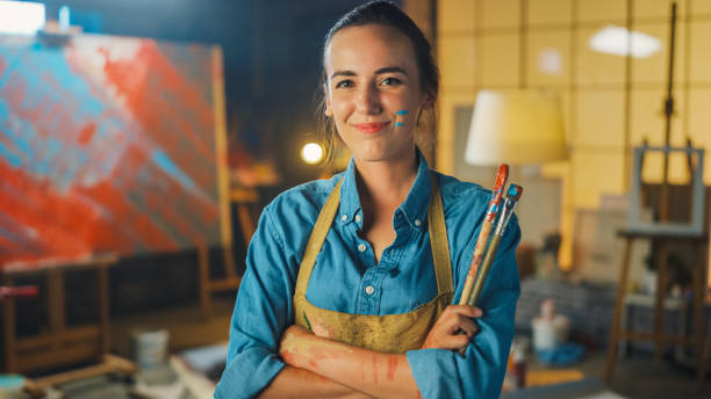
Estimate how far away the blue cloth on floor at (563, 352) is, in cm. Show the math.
Edge pixels: (537, 360), (585, 348)
True span ≈ 28.3 cm
Apparent span = √((585 - 537)² + (360 - 348)²) = 49 px
Focal length ≈ 660 px
Depth = focal length · true span / apparent span = 660 · 28.3 / 49 = 381.2 cm
